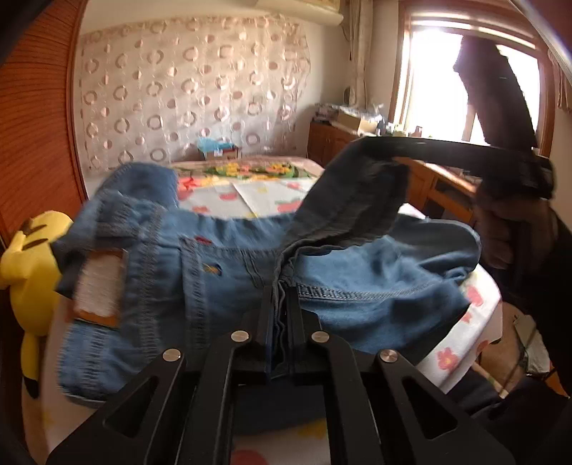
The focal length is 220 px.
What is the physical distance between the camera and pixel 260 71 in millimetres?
1605

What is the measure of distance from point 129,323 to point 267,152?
2.187 metres

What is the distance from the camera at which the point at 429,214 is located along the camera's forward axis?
1314 mm

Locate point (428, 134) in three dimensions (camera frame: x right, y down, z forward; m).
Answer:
(1.185, -0.850, 1.330)

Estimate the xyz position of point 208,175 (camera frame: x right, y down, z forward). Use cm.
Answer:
(-41.4, -36.6, 116.8)

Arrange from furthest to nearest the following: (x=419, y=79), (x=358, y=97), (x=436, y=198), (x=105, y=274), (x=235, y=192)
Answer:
(x=358, y=97) → (x=419, y=79) → (x=436, y=198) → (x=235, y=192) → (x=105, y=274)

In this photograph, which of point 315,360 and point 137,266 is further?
point 137,266

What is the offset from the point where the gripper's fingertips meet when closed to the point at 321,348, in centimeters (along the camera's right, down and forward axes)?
(1.5, 0.4, -5.9)

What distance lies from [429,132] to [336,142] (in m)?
0.867

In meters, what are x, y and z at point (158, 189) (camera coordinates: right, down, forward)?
(-0.191, -0.079, 0.300)

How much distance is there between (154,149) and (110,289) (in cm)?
197.7

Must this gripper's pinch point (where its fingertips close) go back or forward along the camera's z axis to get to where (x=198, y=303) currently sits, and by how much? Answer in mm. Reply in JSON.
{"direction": "forward", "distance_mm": 35}

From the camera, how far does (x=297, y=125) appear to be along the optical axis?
6.812ft

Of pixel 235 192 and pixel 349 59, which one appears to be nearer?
pixel 235 192

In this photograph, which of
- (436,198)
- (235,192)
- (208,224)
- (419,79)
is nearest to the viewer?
(208,224)

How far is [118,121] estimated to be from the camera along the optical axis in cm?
132.1

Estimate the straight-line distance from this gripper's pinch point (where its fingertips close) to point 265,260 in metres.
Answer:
0.103

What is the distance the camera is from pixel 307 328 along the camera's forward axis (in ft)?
0.281

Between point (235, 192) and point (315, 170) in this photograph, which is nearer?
point (235, 192)

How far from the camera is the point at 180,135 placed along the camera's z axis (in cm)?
168.0

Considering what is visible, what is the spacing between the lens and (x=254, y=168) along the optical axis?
1.344 m

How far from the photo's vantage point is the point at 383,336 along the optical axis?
0.157 meters

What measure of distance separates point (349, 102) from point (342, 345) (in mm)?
2389

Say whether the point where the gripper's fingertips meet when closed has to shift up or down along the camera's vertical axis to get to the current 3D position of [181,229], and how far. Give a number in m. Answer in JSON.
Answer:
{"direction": "up", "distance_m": 0.046}

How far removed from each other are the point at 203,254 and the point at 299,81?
2256mm

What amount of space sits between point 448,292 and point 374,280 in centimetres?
8.5

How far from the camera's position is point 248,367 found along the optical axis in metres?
0.066
